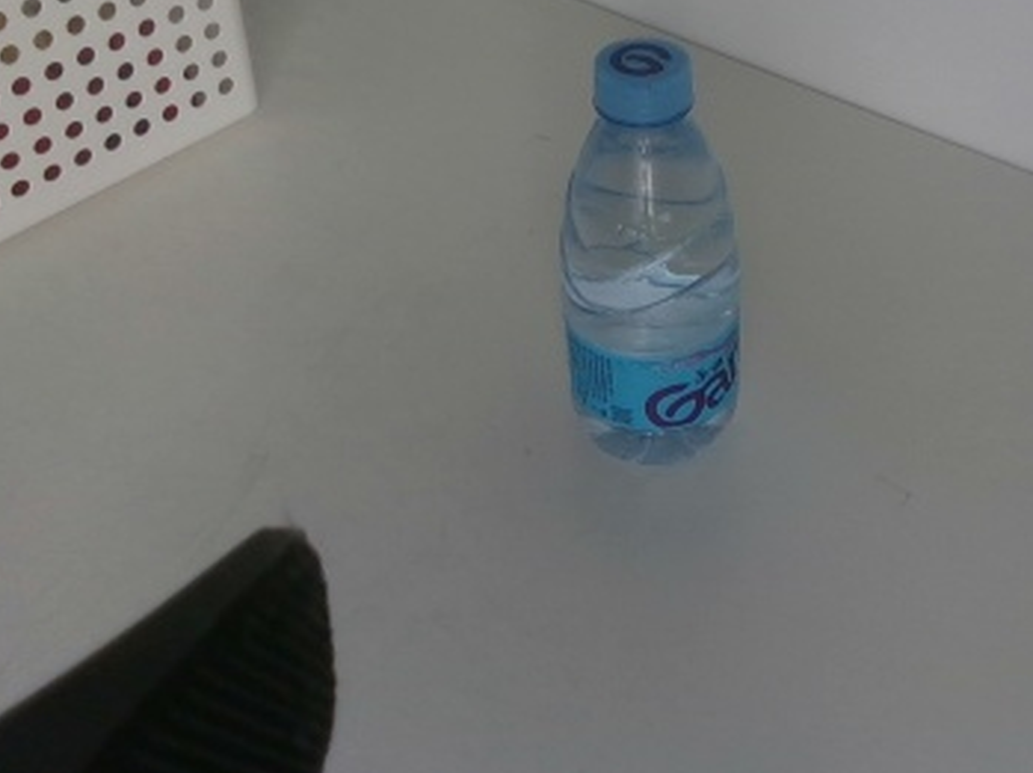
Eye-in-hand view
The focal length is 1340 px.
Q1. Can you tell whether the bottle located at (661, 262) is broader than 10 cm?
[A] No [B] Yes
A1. [A]

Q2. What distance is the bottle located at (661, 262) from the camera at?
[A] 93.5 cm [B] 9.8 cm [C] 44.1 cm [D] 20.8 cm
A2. [C]

